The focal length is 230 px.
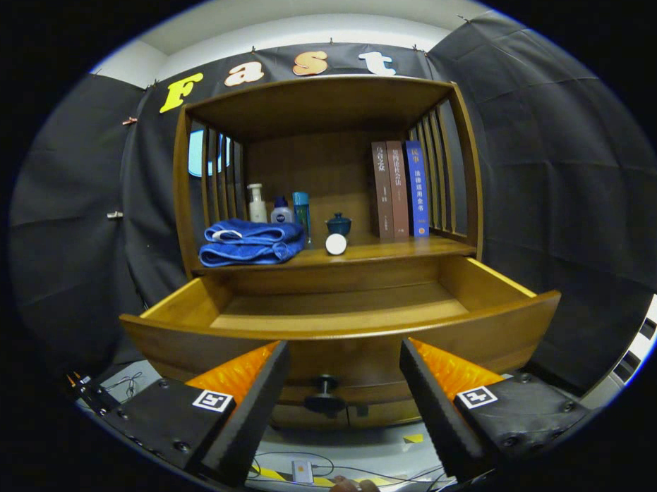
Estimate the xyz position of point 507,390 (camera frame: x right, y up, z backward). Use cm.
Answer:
(6.9, -6.4, -5.1)

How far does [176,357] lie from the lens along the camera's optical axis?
0.637 feet

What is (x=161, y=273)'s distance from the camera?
3.535 ft

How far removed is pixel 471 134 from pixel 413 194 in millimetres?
230

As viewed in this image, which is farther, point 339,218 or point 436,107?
point 339,218

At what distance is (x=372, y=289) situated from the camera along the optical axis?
20.62 inches

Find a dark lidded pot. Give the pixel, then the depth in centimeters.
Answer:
(339, 223), 60.8 centimeters

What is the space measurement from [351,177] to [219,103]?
480mm

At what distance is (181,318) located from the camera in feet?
1.039

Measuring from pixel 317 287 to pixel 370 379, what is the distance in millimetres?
356

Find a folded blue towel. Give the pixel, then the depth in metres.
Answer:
[251,236], 0.427 metres

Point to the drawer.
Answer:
[339, 328]

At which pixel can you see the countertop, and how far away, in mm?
(382,252), 410 mm

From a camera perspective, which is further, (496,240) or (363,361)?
(496,240)

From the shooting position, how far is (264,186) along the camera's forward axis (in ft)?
2.392

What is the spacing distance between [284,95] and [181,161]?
251mm

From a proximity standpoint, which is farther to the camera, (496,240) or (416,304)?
(496,240)

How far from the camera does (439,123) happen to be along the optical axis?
419 millimetres

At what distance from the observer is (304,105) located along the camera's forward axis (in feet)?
1.396

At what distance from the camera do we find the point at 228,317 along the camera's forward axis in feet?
1.455

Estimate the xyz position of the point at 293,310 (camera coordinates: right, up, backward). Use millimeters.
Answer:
(-75, -154, -464)
